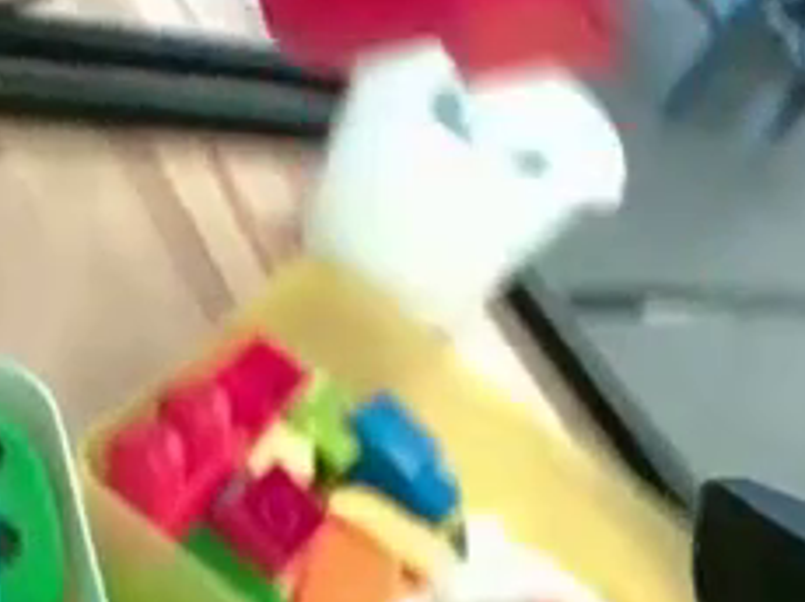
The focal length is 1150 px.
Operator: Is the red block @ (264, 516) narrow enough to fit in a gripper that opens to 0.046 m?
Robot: yes
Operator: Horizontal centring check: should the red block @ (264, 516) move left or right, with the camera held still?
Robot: right
